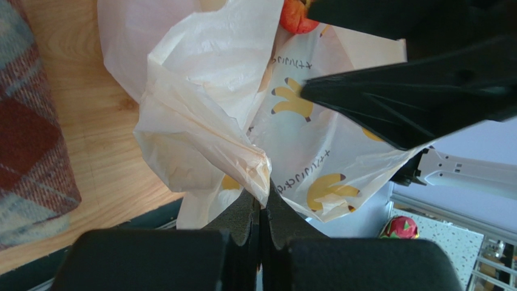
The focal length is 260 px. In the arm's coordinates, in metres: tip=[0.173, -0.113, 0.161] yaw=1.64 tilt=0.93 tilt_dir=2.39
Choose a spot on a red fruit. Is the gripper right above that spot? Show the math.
Red fruit: pixel (295, 21)
Spot straight below the gripper: (147, 131)
Offset right in the image ≈ 0.178 m
Offset up in the image ≈ 0.116 m
Image right, in the arm's axes = (cos(yaw), sin(yaw)) = (cos(1.64), sin(1.64)) = (-0.069, 0.998)
Image up, in the arm's axes = (-sin(yaw), cos(yaw)) = (-0.998, -0.069)
Move = offset right · image right + offset up · image up = 0.178 · (-0.069, 0.998) + 0.116 · (-0.998, -0.069) = (-0.128, 0.170) m
Goal = tip + move = (0.173, -0.113) + (-0.128, 0.170) = (0.045, 0.057) m
Length of the move = √((-0.128)² + 0.170²) = 0.213 m
Lined up (within 0.02 m)? 0.213 ≥ 0.02, so no
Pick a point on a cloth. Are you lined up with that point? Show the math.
Cloth: pixel (40, 196)
Spot straight below the gripper: (147, 131)
Offset right in the image ≈ -0.091 m
Offset up in the image ≈ -0.025 m
Image right, in the arm's axes = (cos(yaw), sin(yaw)) = (cos(1.64), sin(1.64)) = (-0.069, 0.998)
Image up, in the arm's axes = (-sin(yaw), cos(yaw)) = (-0.998, -0.069)
Move = offset right · image right + offset up · image up = -0.091 · (-0.069, 0.998) + (-0.025) · (-0.998, -0.069) = (0.031, -0.089) m
Goal = tip + move = (0.173, -0.113) + (0.031, -0.089) = (0.204, -0.202) m
Length of the move = √(0.031² + (-0.089)²) = 0.094 m
Lined up (within 0.02 m)? 0.094 ≥ 0.02, so no
